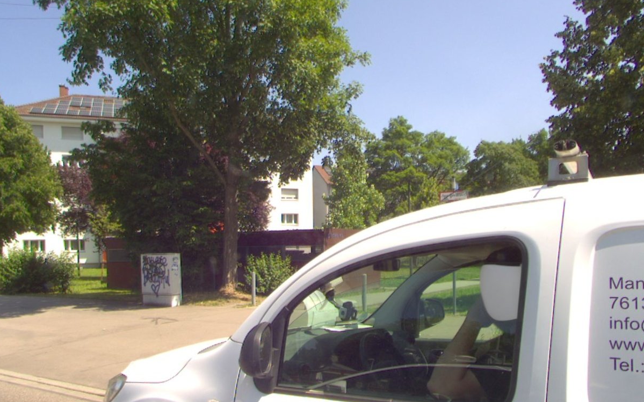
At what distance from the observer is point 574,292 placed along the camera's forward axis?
1527mm

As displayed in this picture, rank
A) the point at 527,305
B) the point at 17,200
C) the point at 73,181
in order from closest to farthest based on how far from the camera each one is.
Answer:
the point at 527,305
the point at 17,200
the point at 73,181

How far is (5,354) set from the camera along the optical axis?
25.3 feet

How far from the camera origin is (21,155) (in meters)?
28.7

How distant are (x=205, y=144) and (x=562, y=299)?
605 inches

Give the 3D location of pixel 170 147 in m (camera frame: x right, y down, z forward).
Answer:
(-5.13, -1.73, 17.76)

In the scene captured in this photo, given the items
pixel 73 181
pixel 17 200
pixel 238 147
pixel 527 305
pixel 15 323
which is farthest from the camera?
pixel 73 181

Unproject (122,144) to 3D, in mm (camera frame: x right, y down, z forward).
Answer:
(-6485, -1742, 16940)

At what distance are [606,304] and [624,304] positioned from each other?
50 mm

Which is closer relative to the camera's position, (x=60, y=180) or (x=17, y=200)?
(x=17, y=200)

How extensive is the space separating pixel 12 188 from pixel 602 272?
32318 millimetres

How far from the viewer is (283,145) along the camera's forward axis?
1624cm

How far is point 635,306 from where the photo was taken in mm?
1455

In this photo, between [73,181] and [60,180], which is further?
[73,181]

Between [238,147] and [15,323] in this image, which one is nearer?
[15,323]

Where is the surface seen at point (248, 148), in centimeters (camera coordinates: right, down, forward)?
(-221, -149, 1576)

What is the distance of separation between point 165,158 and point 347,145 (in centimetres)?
604

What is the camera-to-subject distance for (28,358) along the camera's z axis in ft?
24.3

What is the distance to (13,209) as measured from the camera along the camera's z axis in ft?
90.8

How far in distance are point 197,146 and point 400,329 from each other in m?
15.3

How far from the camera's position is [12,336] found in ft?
30.4

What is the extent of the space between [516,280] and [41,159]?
33.1 metres

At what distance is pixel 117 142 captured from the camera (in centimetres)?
1642
